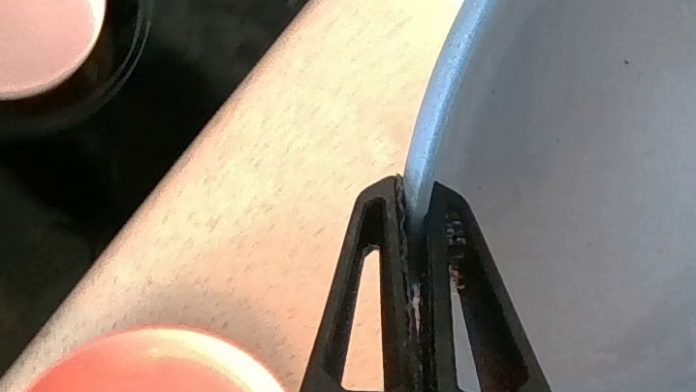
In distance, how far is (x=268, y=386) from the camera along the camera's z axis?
1.438 ft

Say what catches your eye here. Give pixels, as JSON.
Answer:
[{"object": "blue-grey plate", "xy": [689, 164]}]

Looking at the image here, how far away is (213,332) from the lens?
0.45m

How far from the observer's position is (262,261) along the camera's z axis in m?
0.47

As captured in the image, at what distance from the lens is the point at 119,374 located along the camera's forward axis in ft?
1.36

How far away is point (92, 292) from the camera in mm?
426

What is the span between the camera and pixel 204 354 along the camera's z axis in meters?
0.43

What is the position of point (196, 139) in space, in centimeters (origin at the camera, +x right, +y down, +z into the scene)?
(-11.2, -4.2, 46.7)

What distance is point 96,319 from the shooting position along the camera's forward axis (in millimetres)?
424

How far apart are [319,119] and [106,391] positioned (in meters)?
0.25

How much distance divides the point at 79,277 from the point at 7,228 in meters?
0.06

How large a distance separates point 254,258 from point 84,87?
0.556ft

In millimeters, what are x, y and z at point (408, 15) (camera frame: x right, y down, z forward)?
(51, -151, 537)

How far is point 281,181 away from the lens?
0.48 meters

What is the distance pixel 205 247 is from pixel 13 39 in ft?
0.60
